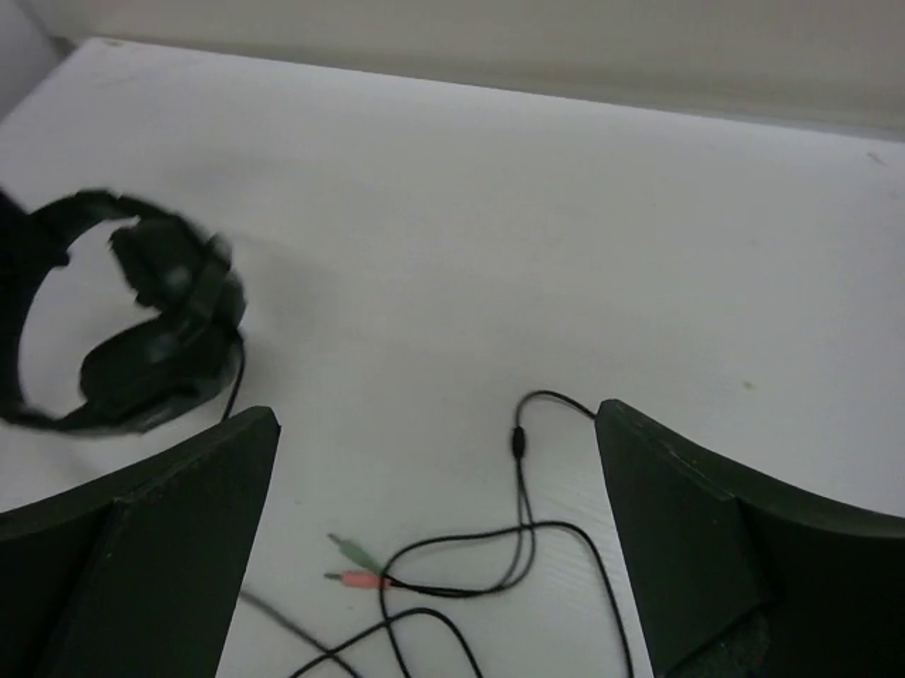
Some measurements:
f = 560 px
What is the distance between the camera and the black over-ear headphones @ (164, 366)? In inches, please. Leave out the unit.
12.7

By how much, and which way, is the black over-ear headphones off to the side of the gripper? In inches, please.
left 6.4

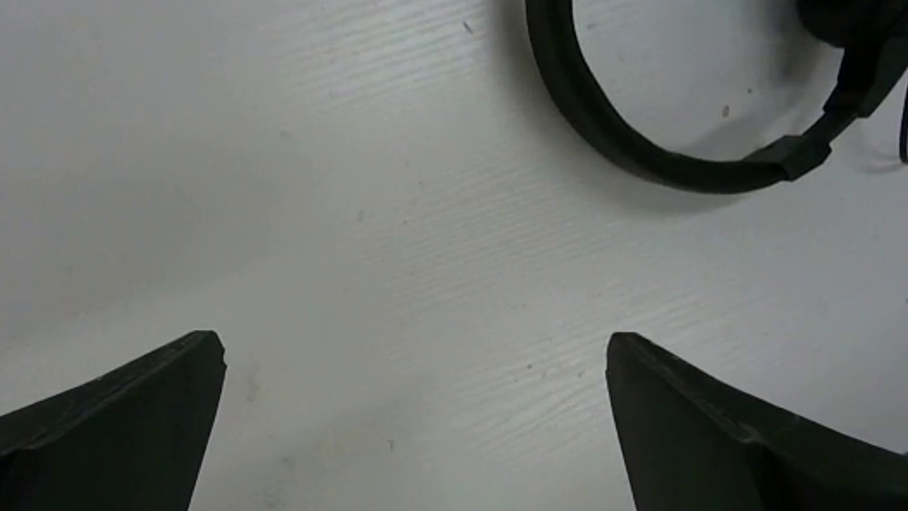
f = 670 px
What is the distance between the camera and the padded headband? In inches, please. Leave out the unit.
11.2

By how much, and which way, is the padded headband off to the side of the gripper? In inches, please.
right 7.4

